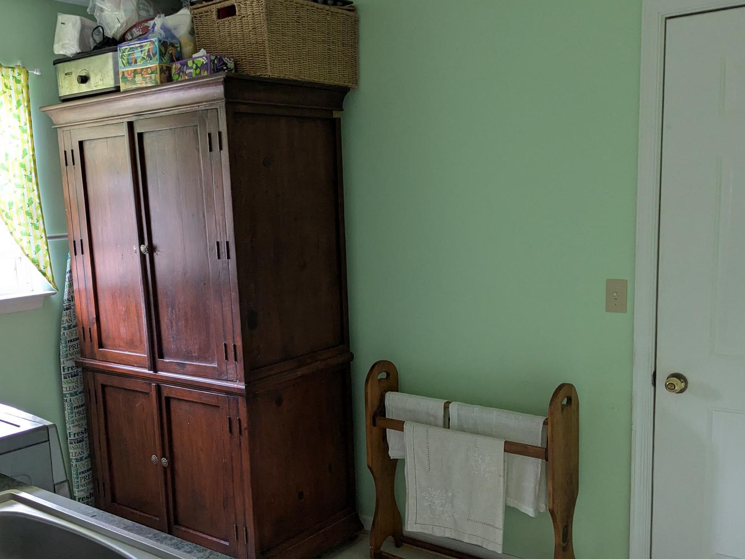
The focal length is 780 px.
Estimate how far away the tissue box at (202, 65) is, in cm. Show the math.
Edges: (170, 70), (232, 60)
True size ≈ 23.6 cm
Size in the image = √((232 - 170)² + (70 - 60)²) = 63 px
Distance from the camera = focal length · true size / size in the image = 780 · 23.6 / 63 = 292.2 cm
